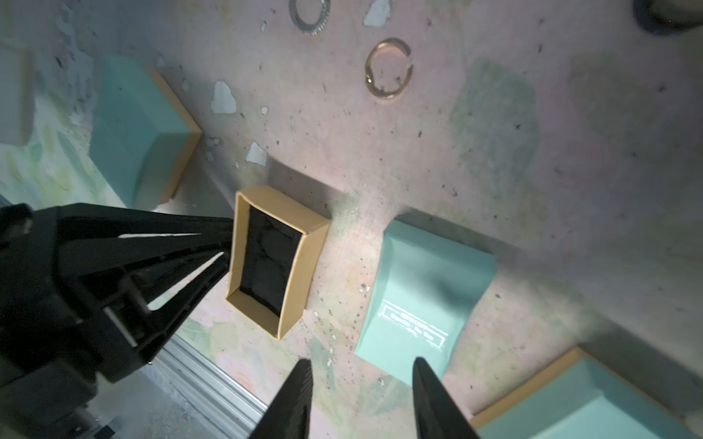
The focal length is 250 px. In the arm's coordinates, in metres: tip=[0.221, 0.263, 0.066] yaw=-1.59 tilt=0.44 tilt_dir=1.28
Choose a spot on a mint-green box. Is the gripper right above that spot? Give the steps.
Mint-green box: pixel (426, 296)
Where the gripper would land: (386, 307)
Offset right in the picture ≈ 0.019 m
Offset up in the picture ≈ 0.010 m
Picture right, in the arm's axes = (cos(yaw), sin(yaw)) = (cos(-1.59), sin(-1.59)) = (-0.019, -1.000)
Picture up, in the arm's axes = (-sin(yaw), cos(yaw)) = (1.000, -0.019)
Move = offset right * picture right + offset up * picture up = 0.019 * (-0.019, -1.000) + 0.010 * (1.000, -0.019) = (0.010, -0.019) m
New position = tip + move = (0.221, 0.263) + (0.010, -0.019) = (0.231, 0.244) m
Length of the move = sqrt(0.010^2 + (-0.019)^2) = 0.021 m
Lined up (within 0.02 m)? 0.021 >= 0.02, so no
